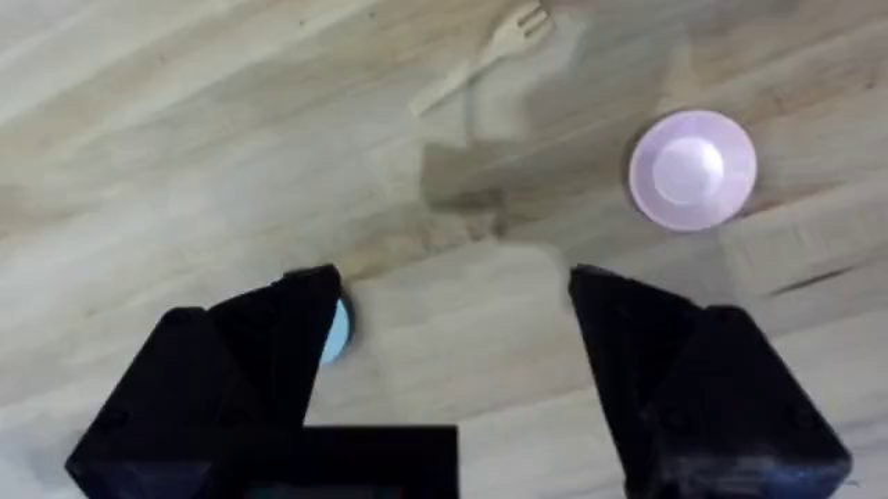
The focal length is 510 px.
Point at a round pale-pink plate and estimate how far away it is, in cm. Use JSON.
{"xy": [691, 165], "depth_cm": 34.2}
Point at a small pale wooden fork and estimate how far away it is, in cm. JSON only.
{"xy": [525, 27], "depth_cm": 34.3}
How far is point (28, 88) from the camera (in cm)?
41.6
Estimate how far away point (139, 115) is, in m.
0.405
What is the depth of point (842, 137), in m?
0.328
